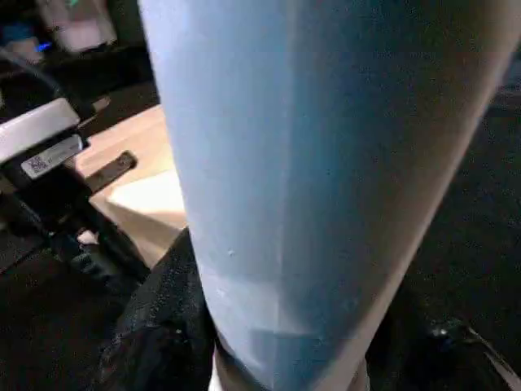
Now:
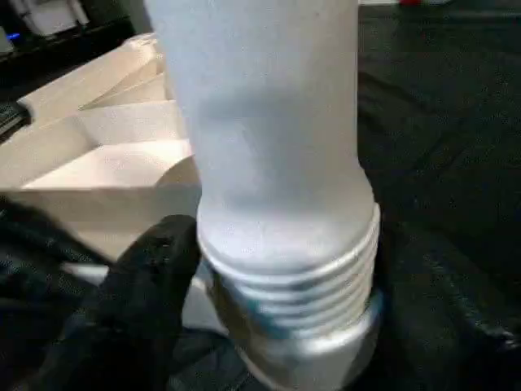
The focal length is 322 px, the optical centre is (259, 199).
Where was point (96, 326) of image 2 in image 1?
on the gripper
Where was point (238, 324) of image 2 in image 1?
on the gripper
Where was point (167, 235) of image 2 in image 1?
on the gripper
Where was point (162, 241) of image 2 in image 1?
on the gripper
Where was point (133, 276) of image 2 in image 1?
on the gripper
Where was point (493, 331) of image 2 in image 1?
on the gripper
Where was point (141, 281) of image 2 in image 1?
on the gripper
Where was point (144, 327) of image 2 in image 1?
on the gripper
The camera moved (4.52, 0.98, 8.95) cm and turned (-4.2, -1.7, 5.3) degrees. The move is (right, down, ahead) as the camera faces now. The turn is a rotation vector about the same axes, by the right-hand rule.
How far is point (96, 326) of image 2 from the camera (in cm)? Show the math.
In image 1: it moves with the camera, so can't triangulate
Estimated depth ≈ 5.8 cm
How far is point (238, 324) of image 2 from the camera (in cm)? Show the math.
In image 1: it moves with the camera, so can't triangulate
Estimated depth ≈ 9.1 cm
